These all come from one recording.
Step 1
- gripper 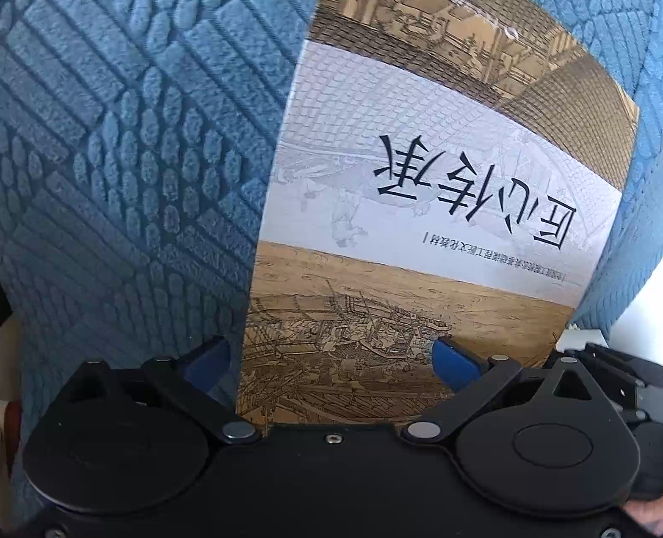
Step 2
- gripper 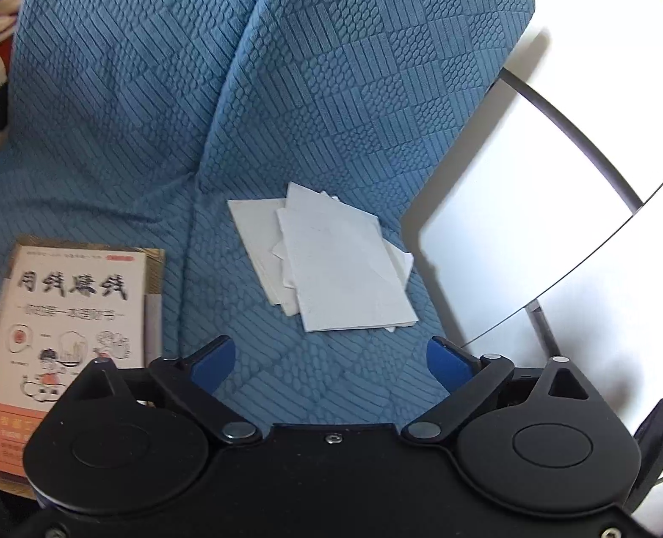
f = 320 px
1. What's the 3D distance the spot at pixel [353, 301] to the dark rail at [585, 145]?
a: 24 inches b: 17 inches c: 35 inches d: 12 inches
b
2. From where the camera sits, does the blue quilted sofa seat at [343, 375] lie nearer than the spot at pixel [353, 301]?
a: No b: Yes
b
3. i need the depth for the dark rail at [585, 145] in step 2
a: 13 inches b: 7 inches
a
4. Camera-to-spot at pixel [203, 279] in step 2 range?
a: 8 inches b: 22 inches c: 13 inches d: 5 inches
c
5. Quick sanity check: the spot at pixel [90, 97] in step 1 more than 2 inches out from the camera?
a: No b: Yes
b
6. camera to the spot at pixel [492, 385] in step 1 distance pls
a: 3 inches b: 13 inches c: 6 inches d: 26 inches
a
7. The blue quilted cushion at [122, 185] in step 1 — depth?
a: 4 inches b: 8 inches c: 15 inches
a
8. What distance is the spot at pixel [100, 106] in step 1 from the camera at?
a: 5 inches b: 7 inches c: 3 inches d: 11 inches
c
